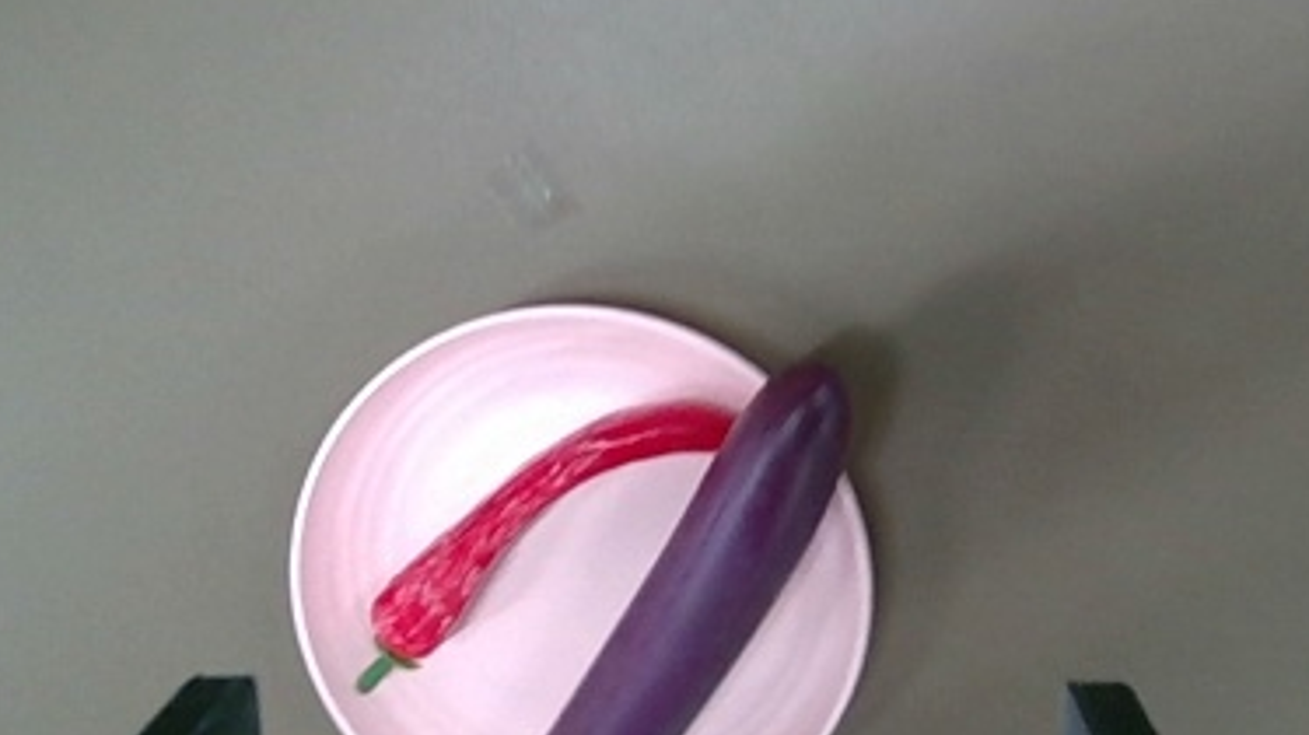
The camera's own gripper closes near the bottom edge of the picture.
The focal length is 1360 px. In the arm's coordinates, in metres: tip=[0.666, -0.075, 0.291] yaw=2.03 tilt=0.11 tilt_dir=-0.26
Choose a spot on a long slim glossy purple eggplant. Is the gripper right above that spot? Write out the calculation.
Long slim glossy purple eggplant: at (659, 652)
Spot straight below the gripper: (783, 233)
Gap right in the image ≈ -0.039 m
Gap up in the image ≈ -0.125 m
Image right, in the arm's axes = (cos(yaw), sin(yaw)) = (cos(2.03), sin(2.03)) = (-0.443, 0.896)
Image up, in the arm's axes = (-sin(yaw), cos(yaw)) = (-0.896, -0.443)
Move = gap right * image right + gap up * image up = -0.039 * (-0.443, 0.896) + (-0.125) * (-0.896, -0.443) = (0.129, 0.020) m
New position = tip + move = (0.666, -0.075) + (0.129, 0.020) = (0.795, -0.055) m
Length of the move = sqrt(0.129^2 + 0.020^2) = 0.131 m
Lined up (within 0.02 m)? 0.131 >= 0.02, so no
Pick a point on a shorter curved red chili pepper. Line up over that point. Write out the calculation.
Shorter curved red chili pepper: at (484, 537)
Spot straight below the gripper: (783, 233)
Gap right in the image ≈ -0.103 m
Gap up in the image ≈ -0.100 m
Image right, in the arm's axes = (cos(yaw), sin(yaw)) = (cos(2.03), sin(2.03)) = (-0.443, 0.896)
Image up, in the arm's axes = (-sin(yaw), cos(yaw)) = (-0.896, -0.443)
Move = gap right * image right + gap up * image up = -0.103 * (-0.443, 0.896) + (-0.100) * (-0.896, -0.443) = (0.135, -0.048) m
New position = tip + move = (0.666, -0.075) + (0.135, -0.048) = (0.801, -0.123) m
Length of the move = sqrt(0.135^2 + (-0.048)^2) = 0.143 m
Lined up to begin with (within 0.02 m)? 0.143 >= 0.02, so no
